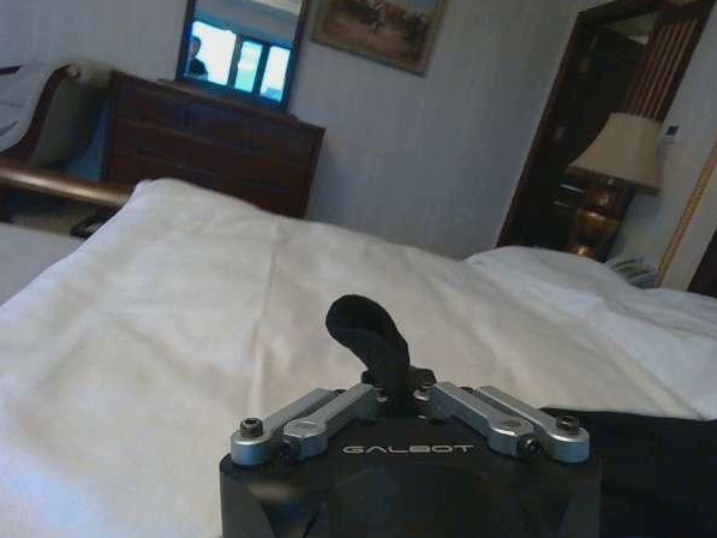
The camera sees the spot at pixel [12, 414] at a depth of 14.4 inches.
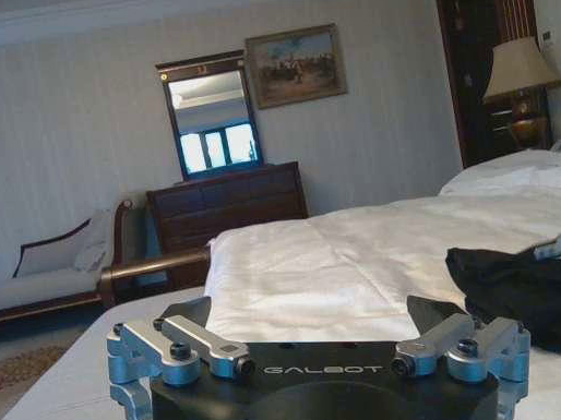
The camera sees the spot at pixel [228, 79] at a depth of 142.7 inches.
